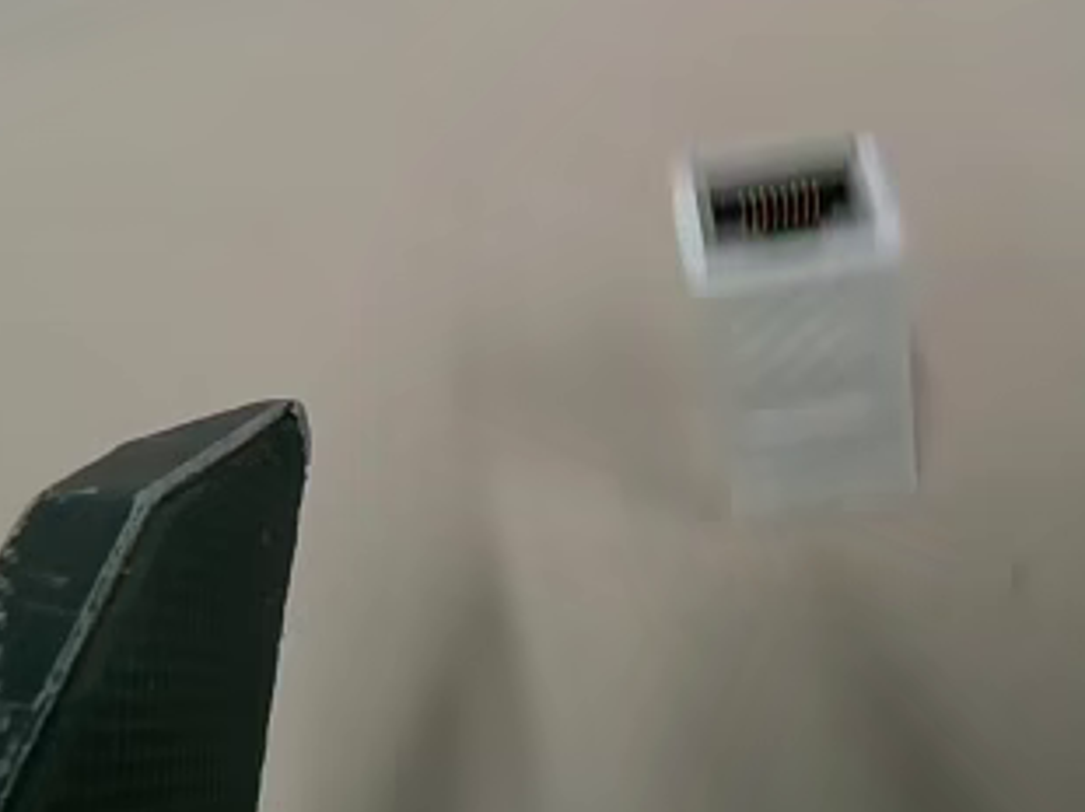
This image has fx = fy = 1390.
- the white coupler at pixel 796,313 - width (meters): 0.02
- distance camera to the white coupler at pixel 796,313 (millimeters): 120
